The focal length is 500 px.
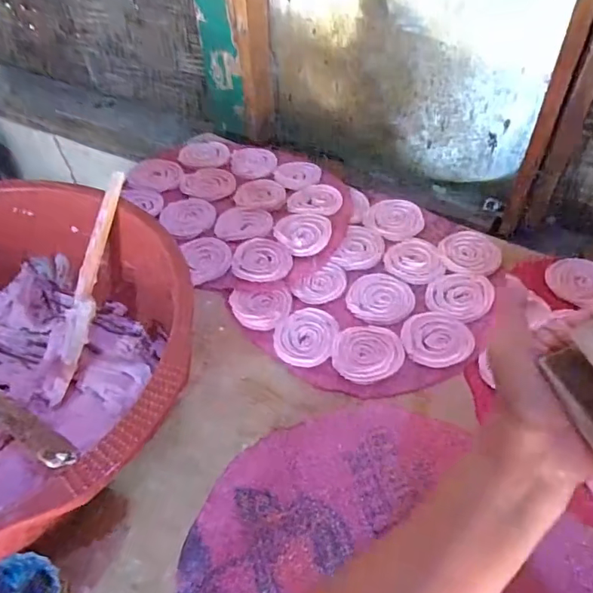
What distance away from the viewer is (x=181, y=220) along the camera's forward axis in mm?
682

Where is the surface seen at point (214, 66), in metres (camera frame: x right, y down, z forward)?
(-0.145, -0.406, 0.877)

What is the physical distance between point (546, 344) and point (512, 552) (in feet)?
0.415

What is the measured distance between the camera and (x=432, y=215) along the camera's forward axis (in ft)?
2.377

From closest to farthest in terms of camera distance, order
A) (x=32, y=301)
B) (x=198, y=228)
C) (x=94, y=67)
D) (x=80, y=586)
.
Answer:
(x=80, y=586) < (x=32, y=301) < (x=198, y=228) < (x=94, y=67)

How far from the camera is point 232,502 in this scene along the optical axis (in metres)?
0.442

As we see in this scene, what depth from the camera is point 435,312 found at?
57.9 cm

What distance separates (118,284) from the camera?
1.807ft

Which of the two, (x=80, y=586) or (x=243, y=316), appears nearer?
(x=80, y=586)

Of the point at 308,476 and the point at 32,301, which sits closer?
the point at 308,476

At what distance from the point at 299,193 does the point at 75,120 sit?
0.784 meters

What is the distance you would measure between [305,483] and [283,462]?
0.029 metres

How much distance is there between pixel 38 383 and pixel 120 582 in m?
0.199

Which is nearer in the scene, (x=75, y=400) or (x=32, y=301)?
(x=75, y=400)

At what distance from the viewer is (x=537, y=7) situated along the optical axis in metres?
0.609

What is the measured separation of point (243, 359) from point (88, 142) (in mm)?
918

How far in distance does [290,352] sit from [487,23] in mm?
502

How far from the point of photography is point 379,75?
0.788 metres

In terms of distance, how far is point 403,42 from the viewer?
73.5cm

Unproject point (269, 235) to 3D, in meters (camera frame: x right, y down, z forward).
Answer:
(-0.035, -0.079, 0.648)

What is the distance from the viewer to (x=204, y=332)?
1.866 feet

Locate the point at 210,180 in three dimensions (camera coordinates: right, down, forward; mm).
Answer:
(-131, -175, 751)

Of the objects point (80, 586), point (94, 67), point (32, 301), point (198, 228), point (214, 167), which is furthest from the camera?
point (94, 67)
